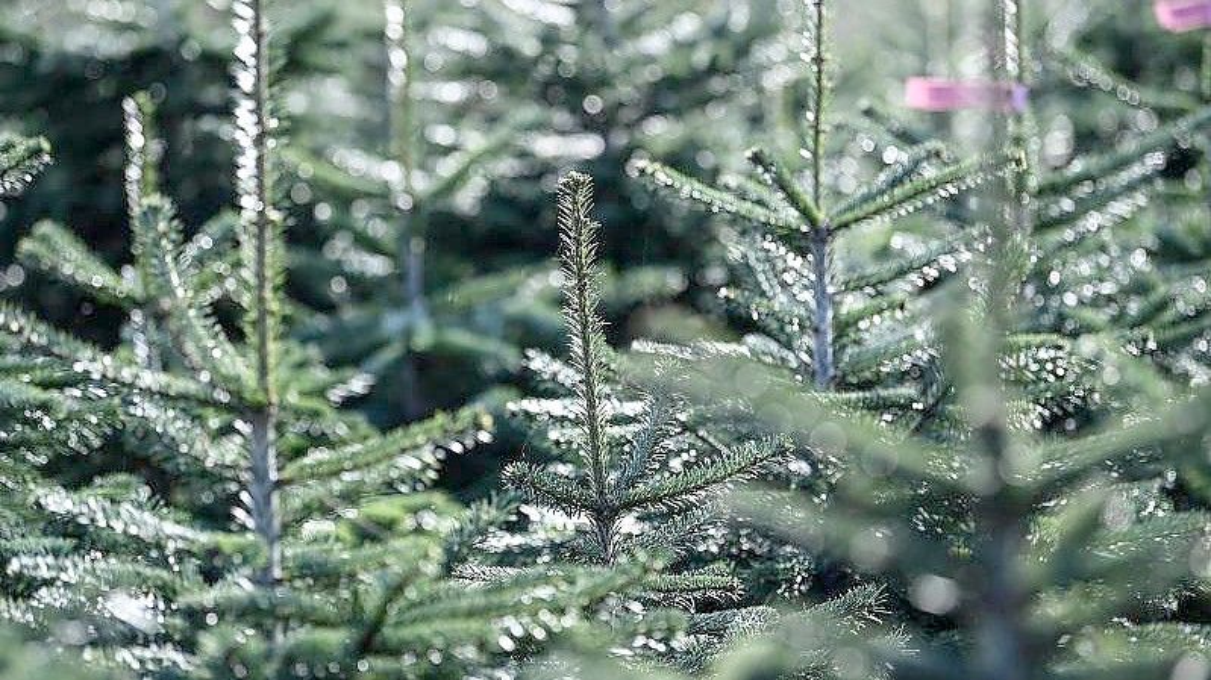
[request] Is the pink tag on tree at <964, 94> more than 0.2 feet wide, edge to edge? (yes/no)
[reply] No
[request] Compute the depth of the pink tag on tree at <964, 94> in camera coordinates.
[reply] Approx. 6.9 feet
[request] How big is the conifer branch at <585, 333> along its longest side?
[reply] Approx. 1.0 feet
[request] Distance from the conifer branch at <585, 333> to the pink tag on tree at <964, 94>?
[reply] Approx. 2.0 feet
